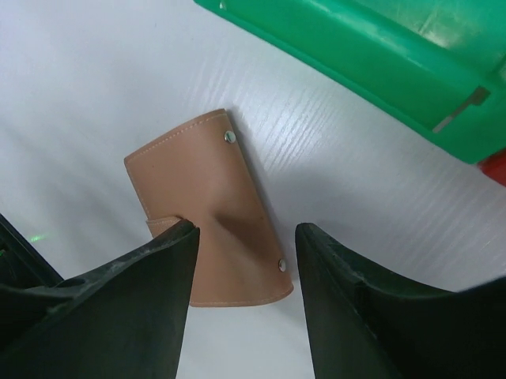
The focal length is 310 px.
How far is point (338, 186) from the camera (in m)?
0.149
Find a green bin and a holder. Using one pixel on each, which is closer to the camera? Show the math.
Green bin: pixel (371, 63), depth: about 9.1 cm
Holder: pixel (207, 197), depth: about 16.4 cm
Comparison: 9.1 < 16.4
Closer: green bin
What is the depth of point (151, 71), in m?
0.183
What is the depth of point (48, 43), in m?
0.220
